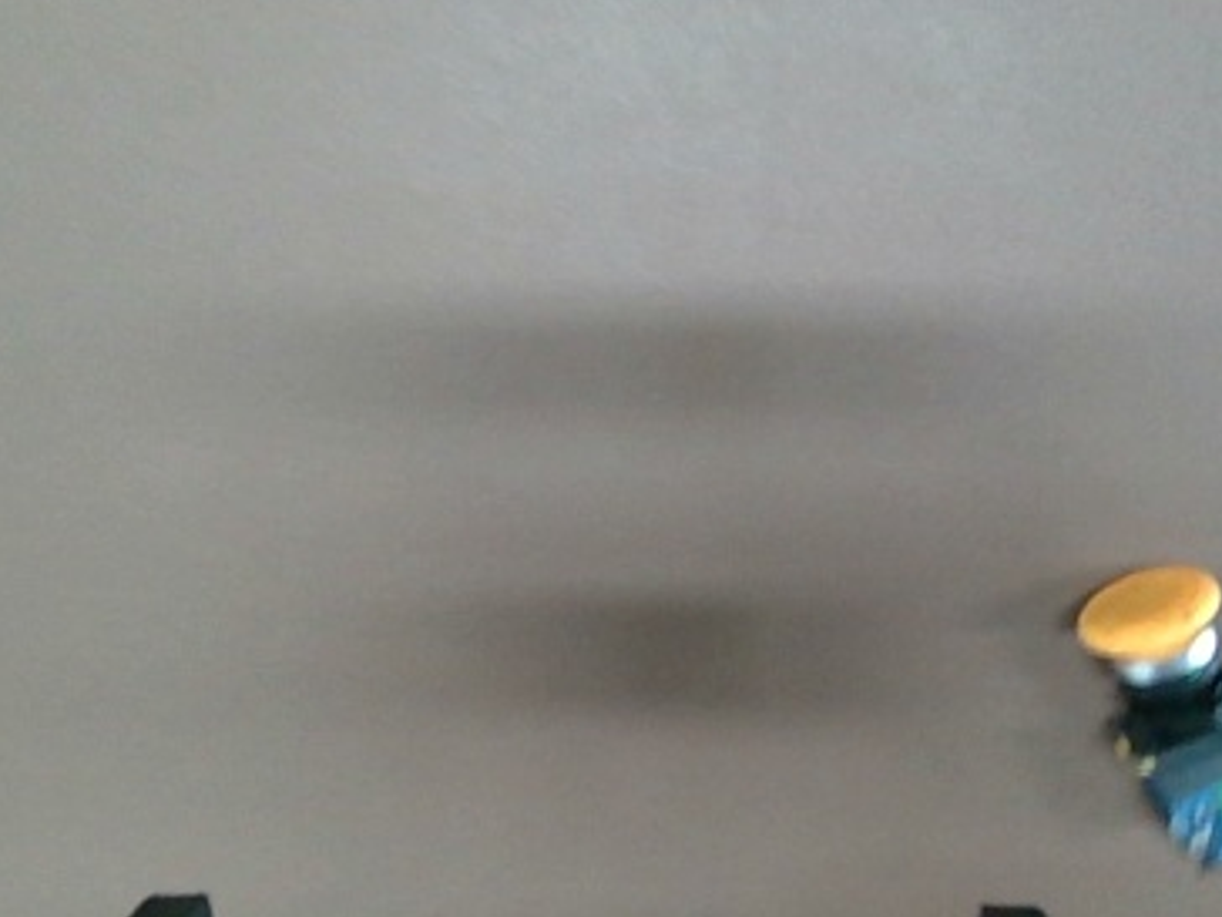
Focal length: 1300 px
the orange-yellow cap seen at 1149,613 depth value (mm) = 356
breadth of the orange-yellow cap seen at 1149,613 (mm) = 37
